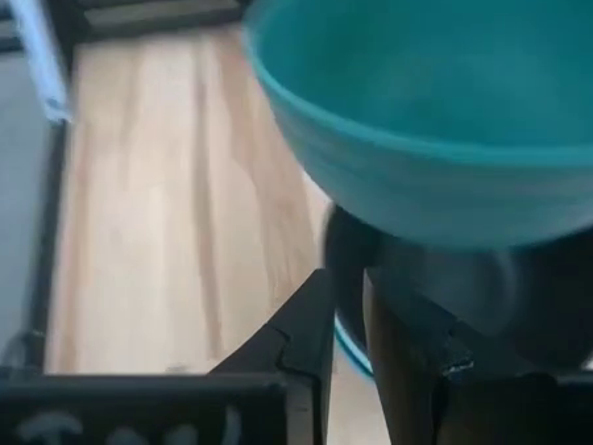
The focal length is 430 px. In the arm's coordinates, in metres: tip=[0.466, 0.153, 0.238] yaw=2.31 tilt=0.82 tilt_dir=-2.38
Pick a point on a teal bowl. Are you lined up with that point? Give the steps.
Teal bowl: pixel (577, 82)
Going straight down, the gripper lands at: (325, 375)
Gap right in the image: about 0.109 m
Gap up in the image: about 0.101 m
Image right, in the arm's axes = (cos(yaw), sin(yaw)) = (cos(2.31), sin(2.31)) = (-0.674, 0.739)
Image up, in the arm's axes = (-sin(yaw), cos(yaw)) = (-0.739, -0.674)
Move = gap right * image right + gap up * image up = 0.109 * (-0.674, 0.739) + 0.101 * (-0.739, -0.674) = (-0.148, 0.012) m
New position = tip + move = (0.466, 0.153) + (-0.148, 0.012) = (0.318, 0.165) m
Distance to move = sqrt((-0.148)^2 + 0.012^2) = 0.148 m
Lined up (within 0.02 m)? 0.148 >= 0.02, so no
